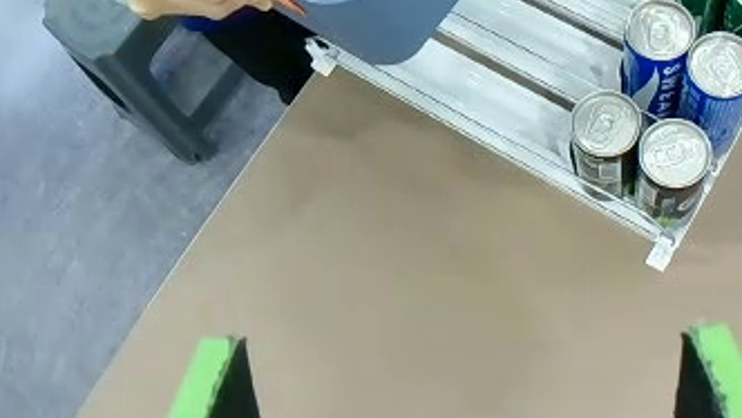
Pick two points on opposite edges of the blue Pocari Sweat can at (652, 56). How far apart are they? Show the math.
True size ≈ 4.6 cm
Endpoints: (624, 51), (685, 63)
Size in pixels = √((685 - 624)² + (63 - 51)²) = 62 px
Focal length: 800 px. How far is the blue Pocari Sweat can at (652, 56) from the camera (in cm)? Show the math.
Depth = focal length · true size / size in pixels = 800 · 4.6 / 62 = 59.4 cm
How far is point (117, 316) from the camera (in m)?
1.646
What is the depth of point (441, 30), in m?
0.761
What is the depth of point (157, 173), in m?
1.781
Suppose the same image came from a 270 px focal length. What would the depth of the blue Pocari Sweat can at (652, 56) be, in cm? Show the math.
Depth = focal length · true size / size in pixels = 270 · 4.6 / 62 = 20.0 cm
